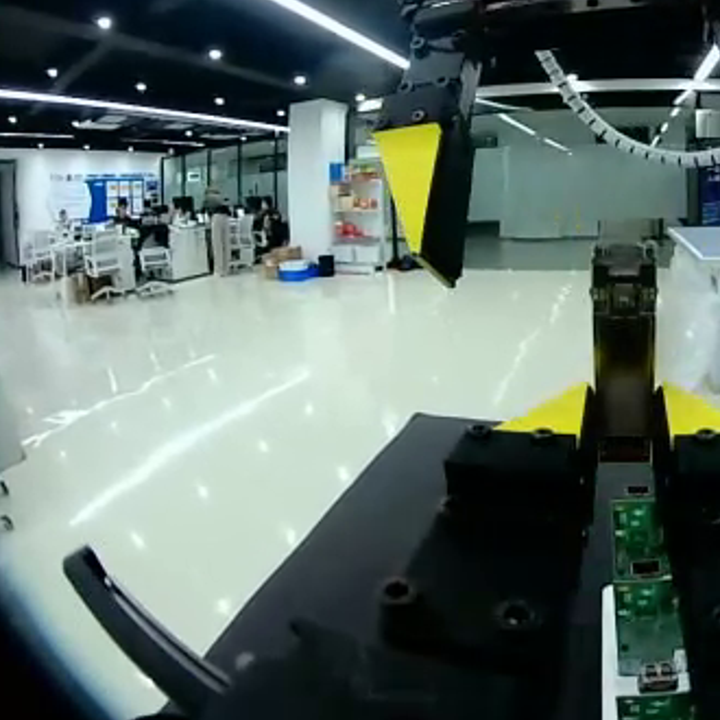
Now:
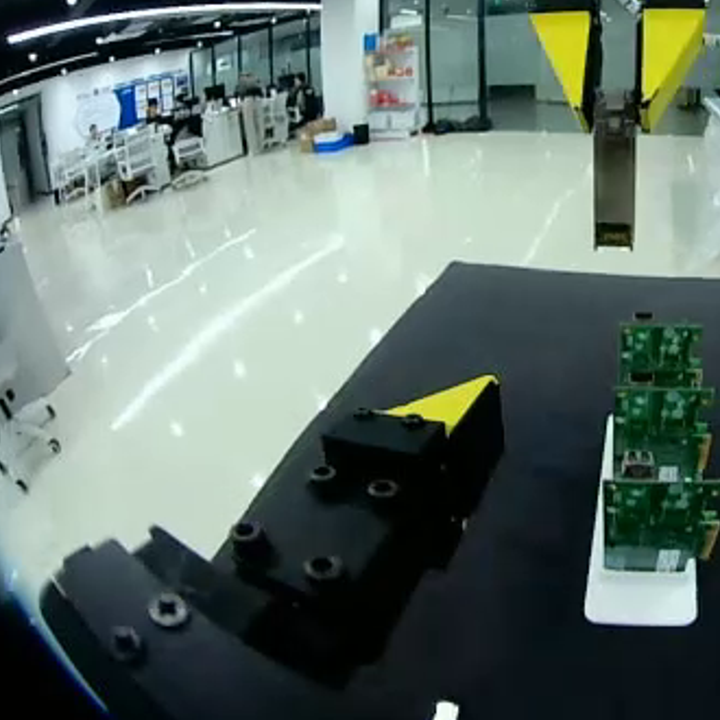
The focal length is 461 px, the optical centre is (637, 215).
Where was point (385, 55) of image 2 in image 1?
[350, 186]
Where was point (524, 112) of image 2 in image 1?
[489, 249]
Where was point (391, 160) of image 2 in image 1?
[357, 295]
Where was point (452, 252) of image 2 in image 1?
[418, 397]
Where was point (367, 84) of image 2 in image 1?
[332, 214]
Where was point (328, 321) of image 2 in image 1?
[293, 456]
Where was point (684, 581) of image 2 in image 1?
out of view
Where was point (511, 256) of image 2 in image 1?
[481, 397]
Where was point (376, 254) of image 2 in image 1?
[342, 390]
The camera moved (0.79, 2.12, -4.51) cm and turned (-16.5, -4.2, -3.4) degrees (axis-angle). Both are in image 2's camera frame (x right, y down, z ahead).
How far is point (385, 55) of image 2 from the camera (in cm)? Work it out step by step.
Same point in image 1: (350, 186)
Lens distortion: too large to triangulate
Depth by eye ≈ 484.6 cm
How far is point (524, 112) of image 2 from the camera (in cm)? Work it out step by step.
Same point in image 1: (489, 249)
Lens distortion: small
Without the rotation = (489, 249) rotated by (16.5, 4.2, 3.4) degrees = (525, 107)
Parallax in y = 107 − 112 = -5 px, too small to triangulate
Depth by eye ≈ 552.4 cm
